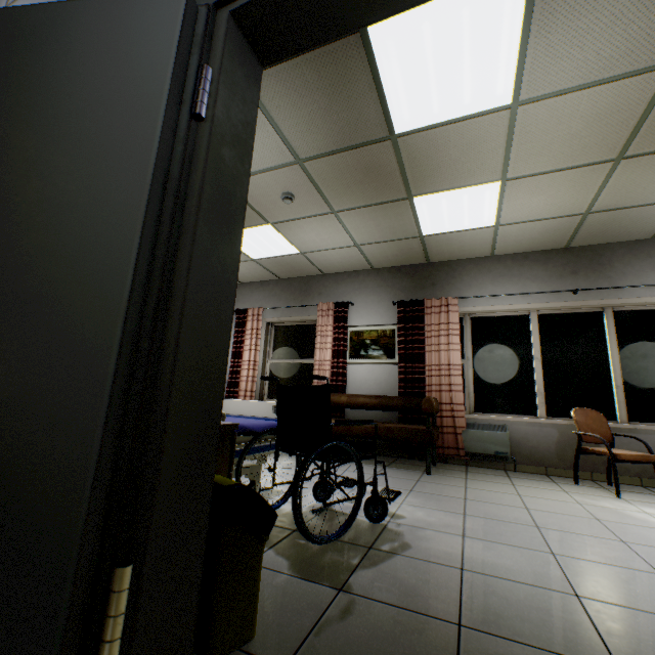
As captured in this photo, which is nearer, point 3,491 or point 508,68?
point 3,491

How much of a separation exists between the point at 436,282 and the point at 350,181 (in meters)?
2.65

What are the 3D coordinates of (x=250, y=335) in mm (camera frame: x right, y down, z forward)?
(-1582, 157, 6703)

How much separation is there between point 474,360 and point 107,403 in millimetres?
5408

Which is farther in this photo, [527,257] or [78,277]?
[527,257]

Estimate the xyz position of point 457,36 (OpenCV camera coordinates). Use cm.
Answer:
(89, -198, 222)

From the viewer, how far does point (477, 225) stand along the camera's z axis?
4.51m

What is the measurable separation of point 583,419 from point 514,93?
12.5 ft

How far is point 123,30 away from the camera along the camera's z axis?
1.00 meters

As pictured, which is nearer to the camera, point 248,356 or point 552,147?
point 552,147

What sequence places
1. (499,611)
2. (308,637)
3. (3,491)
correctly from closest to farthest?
(3,491) → (308,637) → (499,611)

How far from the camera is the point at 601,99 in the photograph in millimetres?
2617

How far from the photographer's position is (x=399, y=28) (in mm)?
2195

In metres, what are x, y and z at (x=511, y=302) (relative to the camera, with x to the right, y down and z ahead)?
(2.87, -0.39, 5.12)

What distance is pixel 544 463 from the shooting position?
4512mm

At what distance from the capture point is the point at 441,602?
1.43 metres

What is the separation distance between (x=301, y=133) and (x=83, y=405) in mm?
3127

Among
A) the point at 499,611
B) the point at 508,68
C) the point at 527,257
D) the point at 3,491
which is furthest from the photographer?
the point at 527,257

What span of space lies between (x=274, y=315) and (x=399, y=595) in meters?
5.71

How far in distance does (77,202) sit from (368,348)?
5216 millimetres

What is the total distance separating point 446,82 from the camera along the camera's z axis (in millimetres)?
2545

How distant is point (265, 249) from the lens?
5.58 m

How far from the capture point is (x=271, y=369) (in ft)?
21.9
